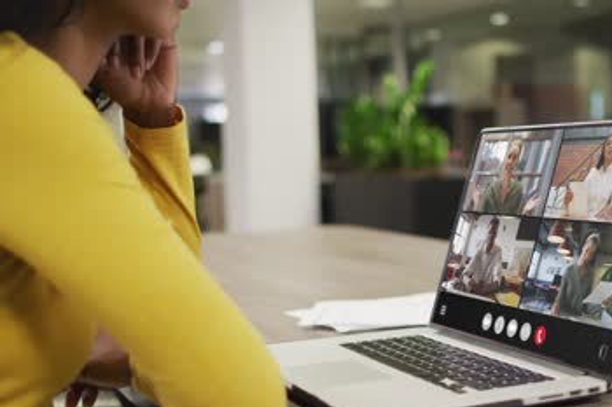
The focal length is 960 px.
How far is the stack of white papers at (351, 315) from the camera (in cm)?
124.6
